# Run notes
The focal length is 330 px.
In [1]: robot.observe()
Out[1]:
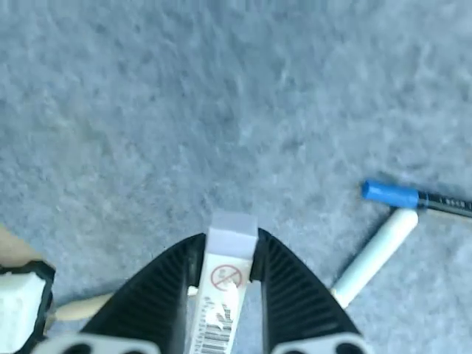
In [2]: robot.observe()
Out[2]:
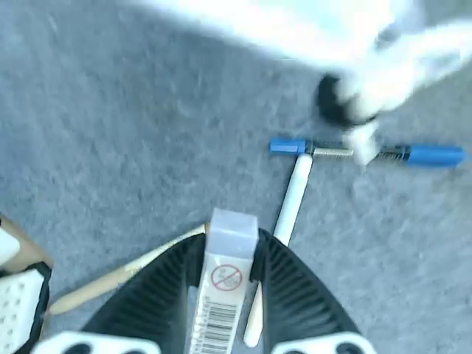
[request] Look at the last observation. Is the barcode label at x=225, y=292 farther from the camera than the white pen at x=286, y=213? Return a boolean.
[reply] False
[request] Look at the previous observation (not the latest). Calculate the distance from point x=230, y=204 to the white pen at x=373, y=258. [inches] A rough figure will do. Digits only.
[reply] 3
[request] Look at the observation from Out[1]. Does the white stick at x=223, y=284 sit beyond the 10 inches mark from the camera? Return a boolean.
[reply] False
